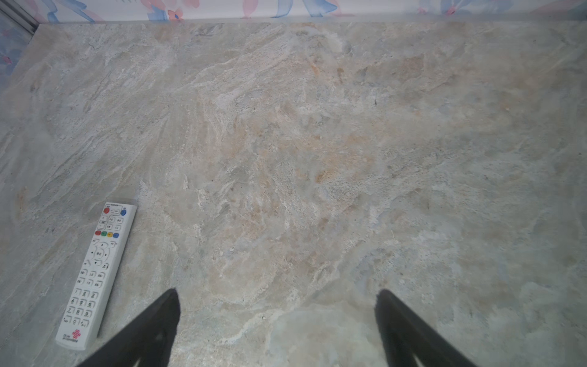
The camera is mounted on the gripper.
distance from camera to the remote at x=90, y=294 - 288mm
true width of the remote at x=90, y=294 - 52mm
